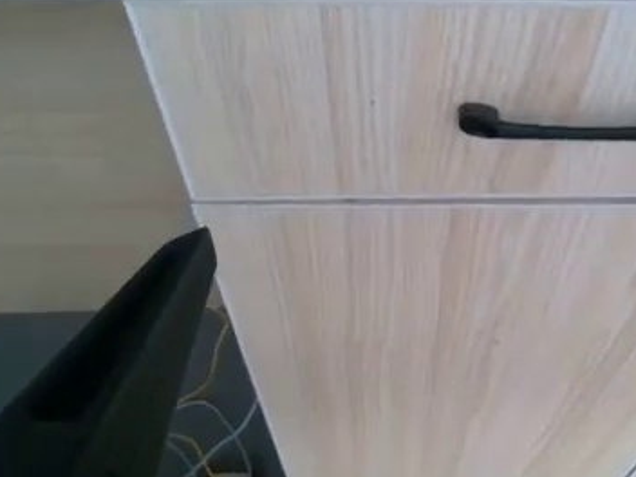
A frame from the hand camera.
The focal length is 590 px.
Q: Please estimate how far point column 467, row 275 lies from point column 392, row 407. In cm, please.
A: Roughly 27.4 centimetres.
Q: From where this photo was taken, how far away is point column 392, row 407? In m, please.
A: Roughly 0.667 metres.
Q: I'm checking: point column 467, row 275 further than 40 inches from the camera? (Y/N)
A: N.
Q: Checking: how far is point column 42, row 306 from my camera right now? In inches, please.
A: Roughly 53.4 inches.
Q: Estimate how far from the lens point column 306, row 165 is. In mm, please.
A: Roughly 355 millimetres.
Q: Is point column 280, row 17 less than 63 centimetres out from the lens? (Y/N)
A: Y.
